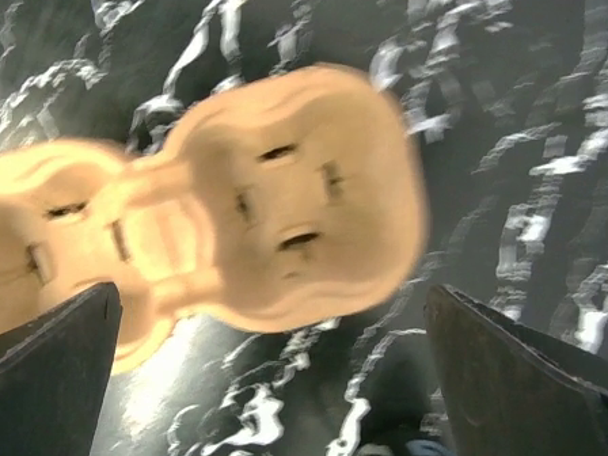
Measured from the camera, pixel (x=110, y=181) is 22.9 cm away.
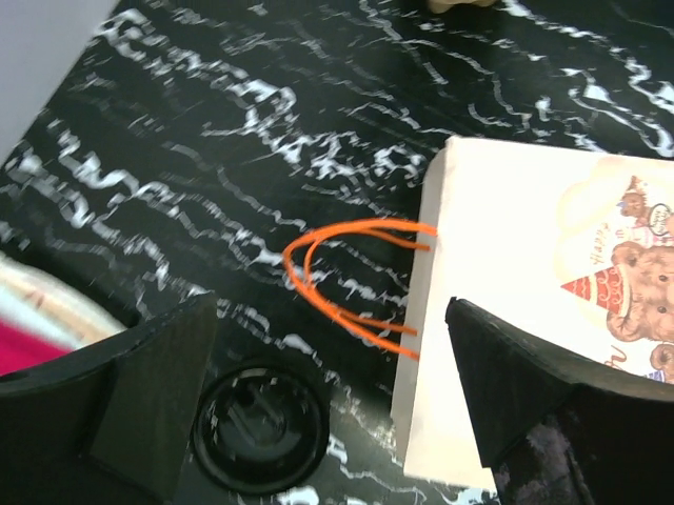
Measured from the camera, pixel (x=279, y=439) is 27.6 cm away.
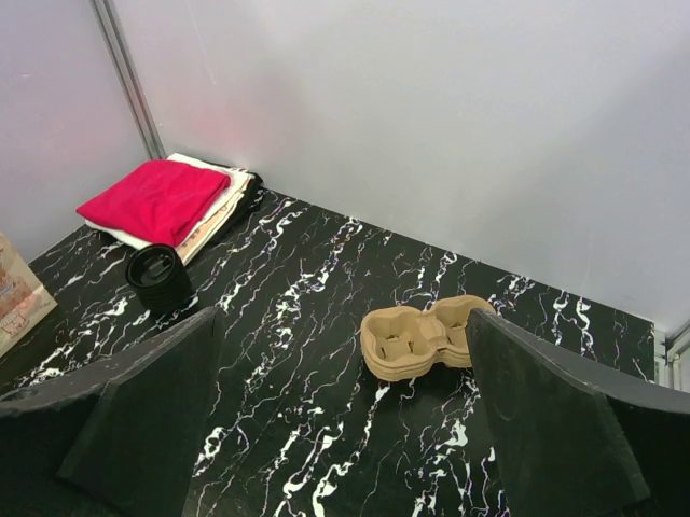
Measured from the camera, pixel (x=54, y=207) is 88.6 cm away.
